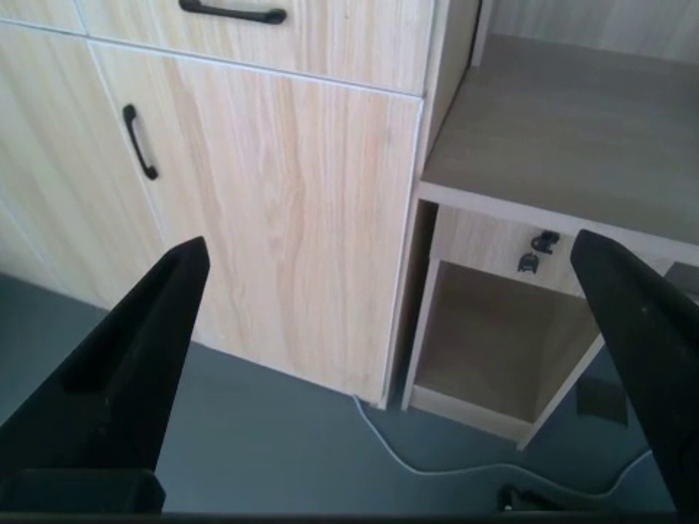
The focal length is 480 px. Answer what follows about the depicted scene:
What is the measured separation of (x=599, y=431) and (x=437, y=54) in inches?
39.09

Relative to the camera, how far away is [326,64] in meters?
0.54

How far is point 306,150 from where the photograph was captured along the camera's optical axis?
63.7cm

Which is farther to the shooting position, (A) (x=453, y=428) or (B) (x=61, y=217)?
(A) (x=453, y=428)

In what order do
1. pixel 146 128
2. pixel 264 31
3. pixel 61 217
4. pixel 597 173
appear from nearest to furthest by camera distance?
1. pixel 264 31
2. pixel 597 173
3. pixel 146 128
4. pixel 61 217

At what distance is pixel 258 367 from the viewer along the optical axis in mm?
1228

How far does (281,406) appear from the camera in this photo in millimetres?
1160

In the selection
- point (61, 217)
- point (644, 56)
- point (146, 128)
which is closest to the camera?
point (146, 128)

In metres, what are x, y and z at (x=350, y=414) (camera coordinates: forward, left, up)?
(1.147, -0.001, -0.374)

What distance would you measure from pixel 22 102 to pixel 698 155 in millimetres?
1024

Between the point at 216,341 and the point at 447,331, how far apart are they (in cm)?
56.1

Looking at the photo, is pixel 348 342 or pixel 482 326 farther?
pixel 482 326

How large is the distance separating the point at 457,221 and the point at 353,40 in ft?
0.90

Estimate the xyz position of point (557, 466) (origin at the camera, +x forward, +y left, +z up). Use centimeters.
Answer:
(106.5, -47.0, -46.6)

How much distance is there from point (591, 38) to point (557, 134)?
11.30 inches

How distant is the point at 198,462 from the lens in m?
1.08

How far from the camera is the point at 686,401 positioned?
3.41 inches

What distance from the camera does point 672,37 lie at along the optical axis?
0.80 metres

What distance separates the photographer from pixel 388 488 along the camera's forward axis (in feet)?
3.43

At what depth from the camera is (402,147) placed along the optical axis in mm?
587

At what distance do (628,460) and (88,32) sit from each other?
4.303 ft

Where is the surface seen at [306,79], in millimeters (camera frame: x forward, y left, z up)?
(562, 51, 214)

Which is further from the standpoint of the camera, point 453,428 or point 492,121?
point 453,428
